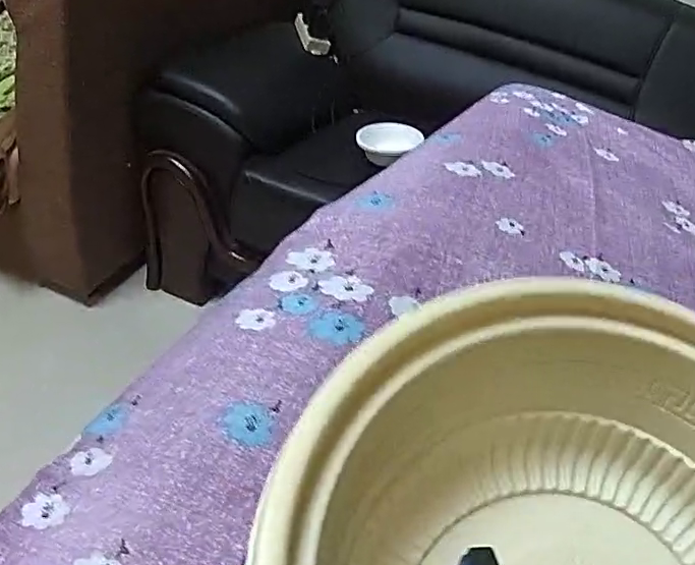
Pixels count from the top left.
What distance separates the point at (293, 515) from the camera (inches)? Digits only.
3.6
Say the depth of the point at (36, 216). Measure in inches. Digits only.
51.3
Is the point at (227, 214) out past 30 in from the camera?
Yep.
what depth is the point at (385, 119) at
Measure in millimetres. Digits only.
1448
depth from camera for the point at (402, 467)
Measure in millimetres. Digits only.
121
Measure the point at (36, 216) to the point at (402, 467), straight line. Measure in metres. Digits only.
1.399
